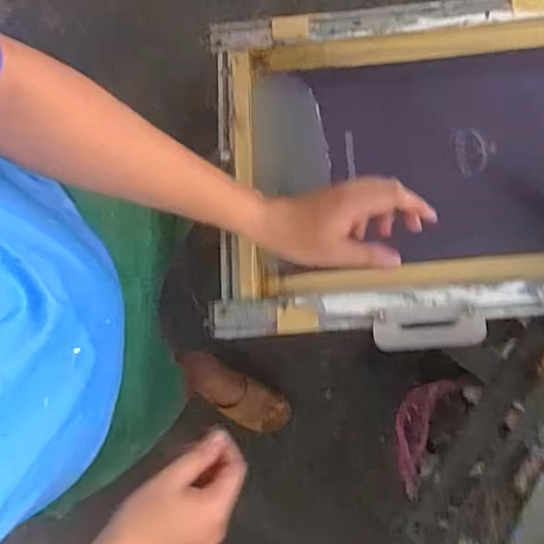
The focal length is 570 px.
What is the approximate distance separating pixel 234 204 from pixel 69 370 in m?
0.186

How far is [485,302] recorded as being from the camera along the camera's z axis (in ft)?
2.010

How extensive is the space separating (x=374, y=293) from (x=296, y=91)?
0.281m

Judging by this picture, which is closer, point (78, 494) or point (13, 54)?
point (13, 54)

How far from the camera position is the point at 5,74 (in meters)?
0.392

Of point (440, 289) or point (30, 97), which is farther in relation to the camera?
point (440, 289)

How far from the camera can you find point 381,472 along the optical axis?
4.305 feet

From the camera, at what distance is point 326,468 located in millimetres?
1354

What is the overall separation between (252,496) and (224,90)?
37.92 inches

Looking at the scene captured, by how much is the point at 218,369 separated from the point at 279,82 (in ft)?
2.539

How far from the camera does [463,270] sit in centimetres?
63.9

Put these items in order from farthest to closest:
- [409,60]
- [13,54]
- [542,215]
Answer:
1. [409,60]
2. [542,215]
3. [13,54]

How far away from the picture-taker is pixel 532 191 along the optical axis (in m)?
0.633

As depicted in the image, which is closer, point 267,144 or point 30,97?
point 30,97

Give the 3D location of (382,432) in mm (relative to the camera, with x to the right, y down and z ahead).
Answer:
(261, 354, 1336)

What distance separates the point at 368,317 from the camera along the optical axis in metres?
0.641

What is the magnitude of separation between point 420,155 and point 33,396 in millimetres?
495

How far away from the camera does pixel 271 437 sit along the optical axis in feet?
4.560

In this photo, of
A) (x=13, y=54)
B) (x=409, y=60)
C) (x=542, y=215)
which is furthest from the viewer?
(x=409, y=60)

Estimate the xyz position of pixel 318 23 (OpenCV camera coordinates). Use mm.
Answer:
(60, -320, 688)

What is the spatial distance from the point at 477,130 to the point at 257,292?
13.11 inches

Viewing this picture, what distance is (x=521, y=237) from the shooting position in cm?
63.1

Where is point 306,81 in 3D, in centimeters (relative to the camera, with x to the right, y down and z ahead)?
(4.7, -25.2, 71.7)
